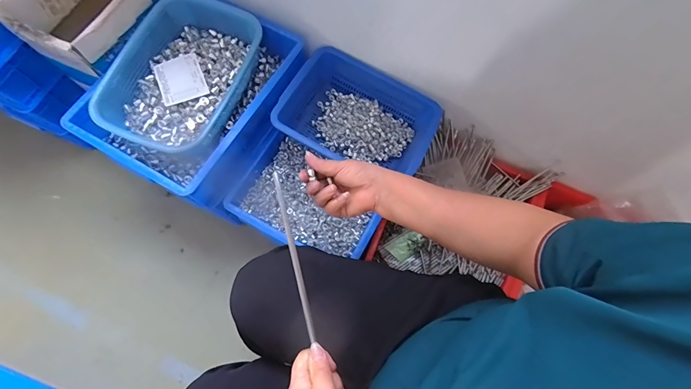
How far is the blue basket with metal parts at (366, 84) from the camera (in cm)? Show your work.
Endpoints: (290, 82), (425, 152)
Real size: about 33.9 cm
Apparent size = sqrt((425 - 290)^2 + (152 - 82)^2) = 152 px
Focal length: about 340 px
Depth = focal length * real size / apparent size = 340 * 33.9 / 152 = 75.8 cm
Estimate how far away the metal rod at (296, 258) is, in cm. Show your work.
Endpoints: (273, 171), (315, 343)
Real size: about 21.6 cm
Apparent size = sqrt((315 - 273)^2 + (343 - 171)^2) = 177 px
Depth = focal length * real size / apparent size = 340 * 21.6 / 177 = 41.5 cm
